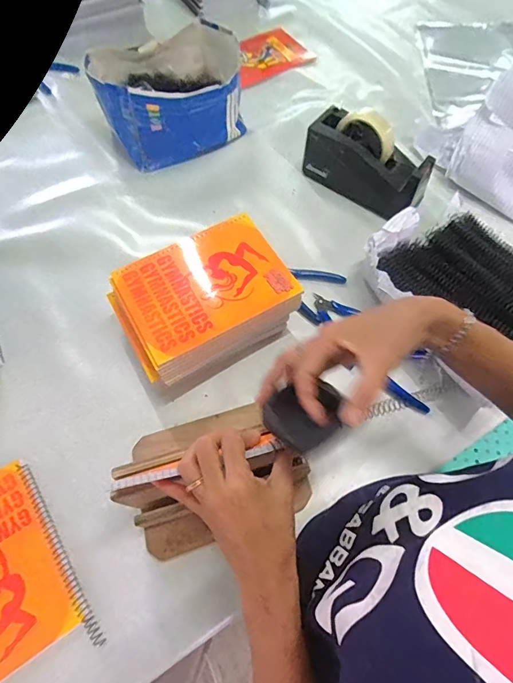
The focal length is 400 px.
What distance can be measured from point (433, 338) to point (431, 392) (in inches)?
7.34

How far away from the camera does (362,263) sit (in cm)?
60.2

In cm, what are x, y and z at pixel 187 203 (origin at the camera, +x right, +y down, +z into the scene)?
(-11.4, -22.8, 66.6)

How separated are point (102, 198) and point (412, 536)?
2.104 ft

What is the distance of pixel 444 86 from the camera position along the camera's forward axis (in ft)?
2.60

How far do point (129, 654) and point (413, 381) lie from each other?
1.447 feet

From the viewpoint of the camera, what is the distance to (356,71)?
78.9 centimetres

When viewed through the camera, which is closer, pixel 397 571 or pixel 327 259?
pixel 397 571

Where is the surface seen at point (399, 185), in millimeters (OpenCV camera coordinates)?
(218, -237, 611)

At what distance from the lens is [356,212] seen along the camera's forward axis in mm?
660

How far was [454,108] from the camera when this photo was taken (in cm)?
74.3

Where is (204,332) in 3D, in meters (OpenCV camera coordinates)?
(-0.061, -0.010, 0.468)

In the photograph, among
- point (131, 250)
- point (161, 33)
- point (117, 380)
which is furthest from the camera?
point (161, 33)

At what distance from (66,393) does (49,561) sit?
0.19 metres

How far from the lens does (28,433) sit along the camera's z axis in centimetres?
49.4

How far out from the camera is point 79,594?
428 mm

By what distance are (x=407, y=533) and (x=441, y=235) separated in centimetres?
45.4

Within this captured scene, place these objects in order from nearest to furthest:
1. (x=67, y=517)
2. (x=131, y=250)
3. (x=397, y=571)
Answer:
(x=397, y=571)
(x=67, y=517)
(x=131, y=250)

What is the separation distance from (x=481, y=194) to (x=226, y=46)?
1.605ft

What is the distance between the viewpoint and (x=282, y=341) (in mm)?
564

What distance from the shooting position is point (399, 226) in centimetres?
55.6

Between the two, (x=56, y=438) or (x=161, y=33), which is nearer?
(x=56, y=438)

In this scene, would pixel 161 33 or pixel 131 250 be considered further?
pixel 161 33
